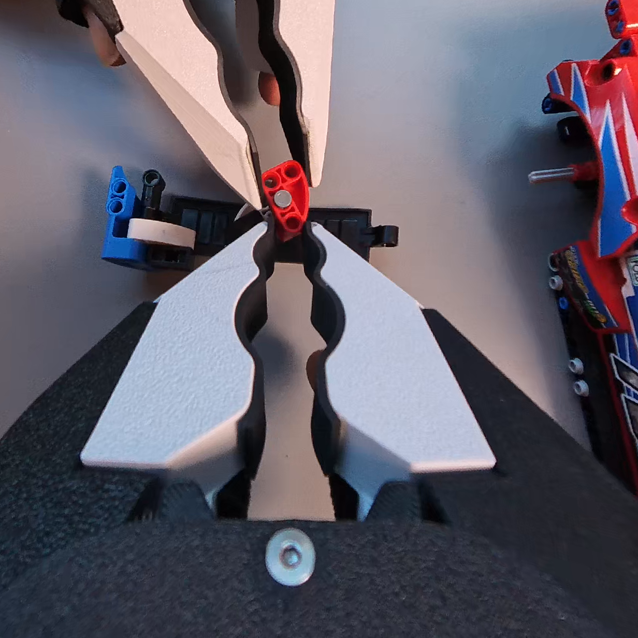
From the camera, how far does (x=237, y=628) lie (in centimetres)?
4.9

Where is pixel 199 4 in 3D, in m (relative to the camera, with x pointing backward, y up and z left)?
(-0.178, 0.153, 0.058)

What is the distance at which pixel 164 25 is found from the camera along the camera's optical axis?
3.97 inches

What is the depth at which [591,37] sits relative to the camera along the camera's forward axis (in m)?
0.183

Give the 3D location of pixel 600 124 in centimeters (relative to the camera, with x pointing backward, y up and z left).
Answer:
(-13.6, 6.6, -9.2)

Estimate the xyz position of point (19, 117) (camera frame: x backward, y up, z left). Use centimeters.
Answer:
(-17.3, 9.5, 13.9)

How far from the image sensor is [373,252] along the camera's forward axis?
0.175m

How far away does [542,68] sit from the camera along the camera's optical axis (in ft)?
0.594

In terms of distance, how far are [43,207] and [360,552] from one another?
0.621 feet

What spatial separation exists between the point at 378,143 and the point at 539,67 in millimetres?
82

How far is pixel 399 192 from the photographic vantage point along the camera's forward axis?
6.94 inches

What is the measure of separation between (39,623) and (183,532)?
0.016 meters

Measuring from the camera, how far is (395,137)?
0.178m

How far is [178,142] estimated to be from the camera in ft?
0.574

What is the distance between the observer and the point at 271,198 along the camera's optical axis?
13.9 centimetres
